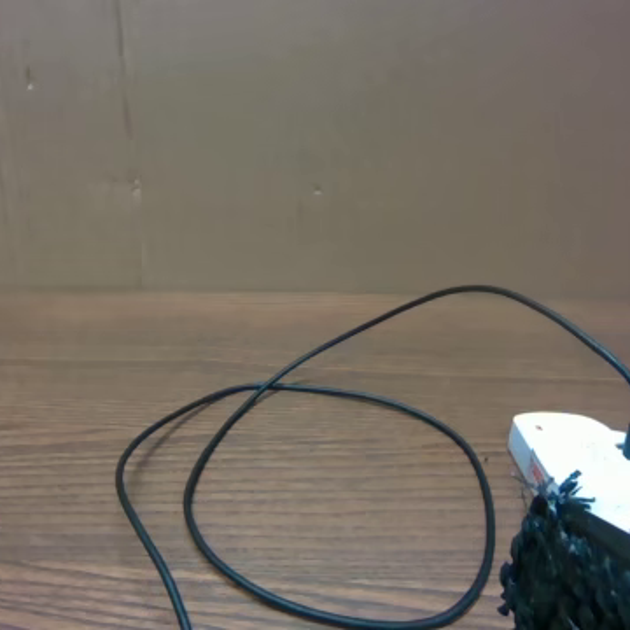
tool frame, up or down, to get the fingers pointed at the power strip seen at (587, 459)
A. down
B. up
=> A.
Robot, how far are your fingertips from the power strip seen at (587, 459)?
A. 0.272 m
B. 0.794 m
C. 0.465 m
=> A.
